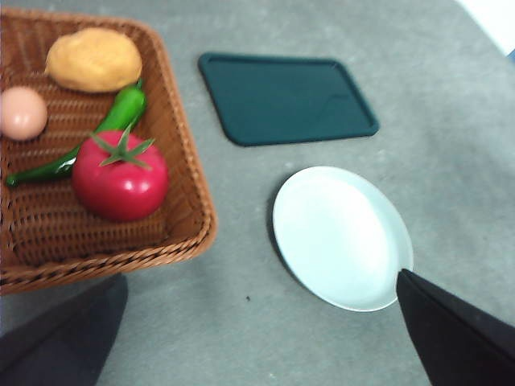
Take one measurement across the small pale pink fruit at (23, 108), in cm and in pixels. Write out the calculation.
Physical span ≈ 5.1 cm
Endpoints: (23, 86), (23, 140)
Apparent span = 140 - 86 = 54 px
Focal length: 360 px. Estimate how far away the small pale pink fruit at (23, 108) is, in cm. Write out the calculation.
Distance from the camera = focal length · physical span / apparent span = 360 · 5.1 / 54 = 34.0 cm
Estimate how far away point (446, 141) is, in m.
0.651
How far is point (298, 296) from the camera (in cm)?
39.6
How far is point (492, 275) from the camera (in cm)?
52.1
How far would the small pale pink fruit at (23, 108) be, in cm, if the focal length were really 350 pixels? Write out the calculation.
Distance from the camera = focal length · physical span / apparent span = 350 · 5.1 / 54 = 33.1 cm
